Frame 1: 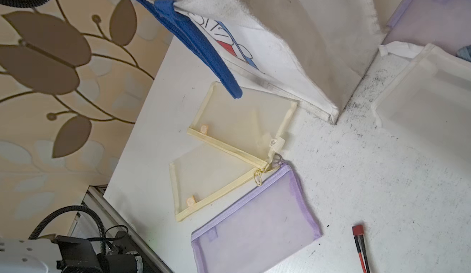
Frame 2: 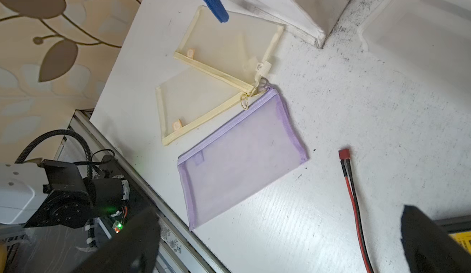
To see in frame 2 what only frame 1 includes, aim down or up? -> Up
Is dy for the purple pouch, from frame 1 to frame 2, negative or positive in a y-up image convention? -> Positive
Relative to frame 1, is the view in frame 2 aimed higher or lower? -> Lower
